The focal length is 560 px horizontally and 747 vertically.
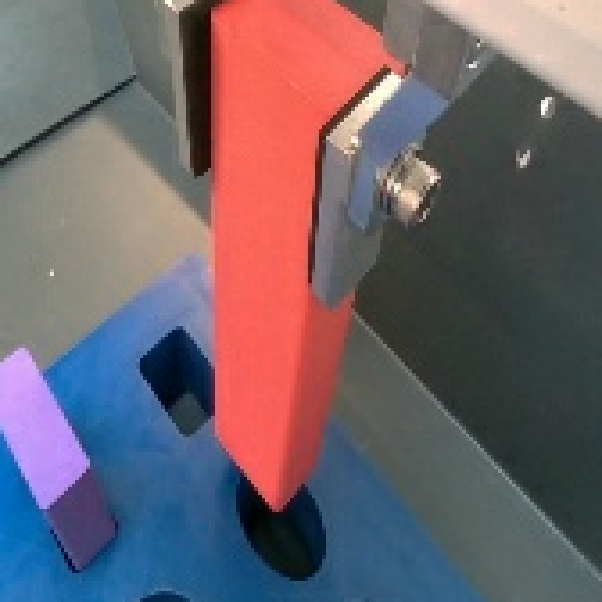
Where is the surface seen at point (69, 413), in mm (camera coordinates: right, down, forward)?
(-111, 41, 260)

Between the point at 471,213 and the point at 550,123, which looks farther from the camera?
the point at 471,213

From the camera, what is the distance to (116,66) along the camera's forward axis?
447 millimetres

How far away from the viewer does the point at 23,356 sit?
0.214 metres

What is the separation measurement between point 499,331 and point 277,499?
0.485 ft

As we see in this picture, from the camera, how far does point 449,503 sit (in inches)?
12.12

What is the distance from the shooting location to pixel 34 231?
14.76 inches

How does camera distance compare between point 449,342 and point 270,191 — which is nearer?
point 270,191

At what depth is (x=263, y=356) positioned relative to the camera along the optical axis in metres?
0.173

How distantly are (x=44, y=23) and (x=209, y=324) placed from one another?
0.858ft

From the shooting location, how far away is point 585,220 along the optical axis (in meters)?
0.259

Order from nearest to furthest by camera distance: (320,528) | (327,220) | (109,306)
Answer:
(327,220), (320,528), (109,306)

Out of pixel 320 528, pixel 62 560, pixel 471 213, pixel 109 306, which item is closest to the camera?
pixel 62 560

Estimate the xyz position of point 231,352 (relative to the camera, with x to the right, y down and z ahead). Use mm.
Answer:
(-24, 13, 187)

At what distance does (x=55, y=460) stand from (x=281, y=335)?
9.7 cm

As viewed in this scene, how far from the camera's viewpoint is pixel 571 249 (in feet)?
0.876

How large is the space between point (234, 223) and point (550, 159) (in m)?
0.173

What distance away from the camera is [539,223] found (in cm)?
27.4

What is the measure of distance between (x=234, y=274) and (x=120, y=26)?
35.4 cm

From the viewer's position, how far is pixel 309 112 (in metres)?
0.116

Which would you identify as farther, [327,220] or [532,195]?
[532,195]

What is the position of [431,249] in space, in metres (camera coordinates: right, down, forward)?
(0.071, -0.021, 0.316)

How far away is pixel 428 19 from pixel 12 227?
35.6cm
